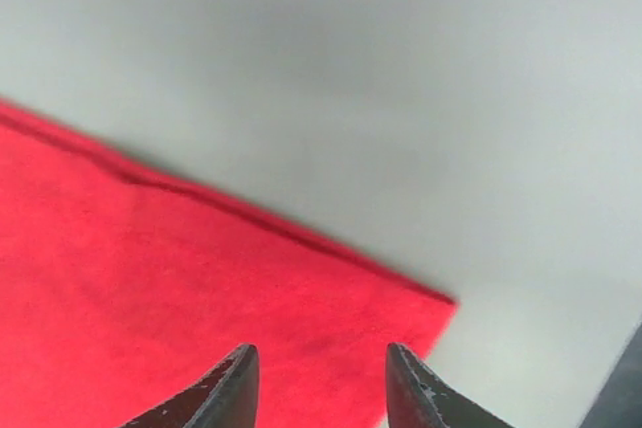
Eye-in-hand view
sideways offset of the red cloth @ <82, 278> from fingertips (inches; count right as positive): -3.9
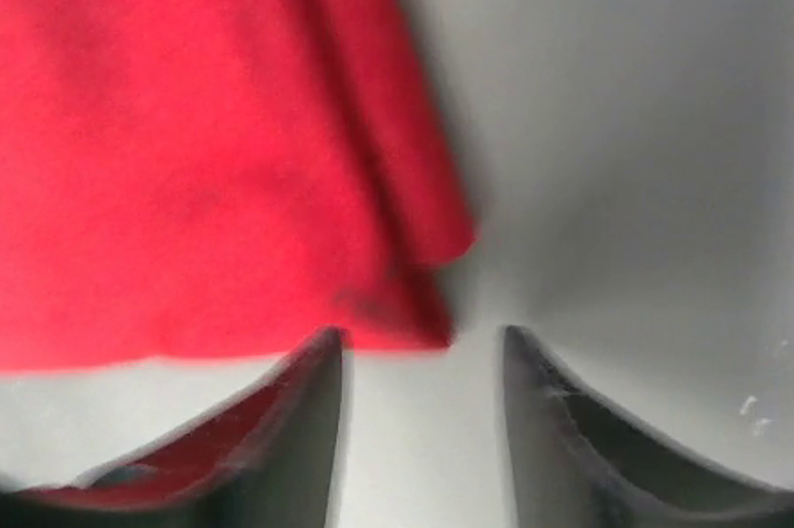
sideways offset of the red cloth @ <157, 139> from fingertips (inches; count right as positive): -2.4
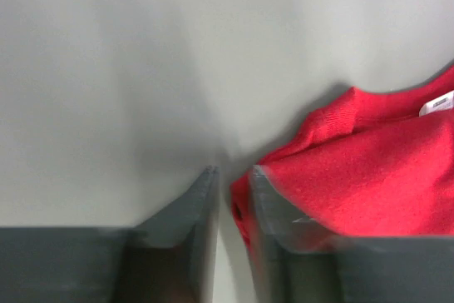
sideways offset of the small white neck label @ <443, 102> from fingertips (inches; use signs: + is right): +5.2
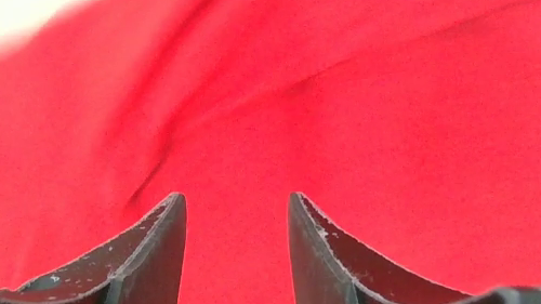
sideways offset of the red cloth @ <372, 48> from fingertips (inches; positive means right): +2.9
